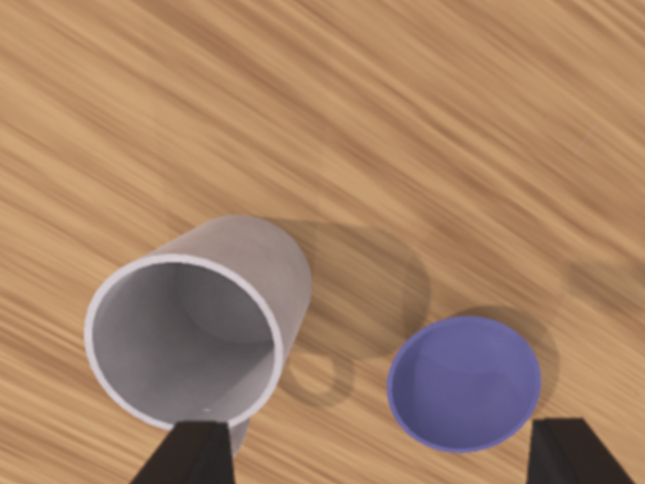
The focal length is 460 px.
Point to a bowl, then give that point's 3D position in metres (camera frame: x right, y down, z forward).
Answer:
[463,385], at (0.087, 0.088, 0.271)

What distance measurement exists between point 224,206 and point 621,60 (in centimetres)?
22.3

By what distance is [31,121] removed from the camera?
269 millimetres

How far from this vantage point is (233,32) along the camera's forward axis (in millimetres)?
245

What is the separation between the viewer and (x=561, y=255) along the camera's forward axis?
0.249 metres

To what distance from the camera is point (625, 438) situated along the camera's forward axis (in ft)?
0.889

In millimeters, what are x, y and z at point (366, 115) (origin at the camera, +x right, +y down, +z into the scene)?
(25, -66, 246)

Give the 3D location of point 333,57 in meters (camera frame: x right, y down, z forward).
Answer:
(0.007, -0.094, 0.241)

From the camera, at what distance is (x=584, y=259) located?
0.248 meters

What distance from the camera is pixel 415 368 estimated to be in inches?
10.68

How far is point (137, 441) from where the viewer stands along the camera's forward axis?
312mm

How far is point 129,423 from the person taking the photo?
31.0 cm

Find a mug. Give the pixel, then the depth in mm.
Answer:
(201, 323), 282 mm
